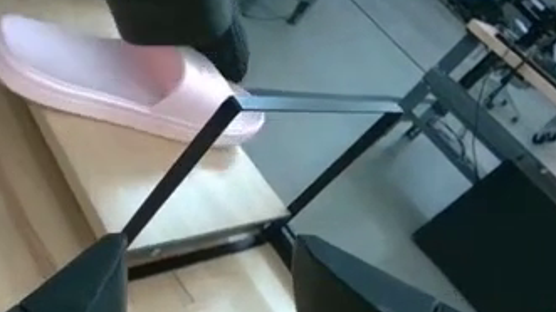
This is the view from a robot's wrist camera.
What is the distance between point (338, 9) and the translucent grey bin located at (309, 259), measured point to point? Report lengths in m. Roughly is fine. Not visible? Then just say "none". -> none
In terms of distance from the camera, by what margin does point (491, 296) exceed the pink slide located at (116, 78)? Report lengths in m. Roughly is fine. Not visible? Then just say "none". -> 2.1 meters
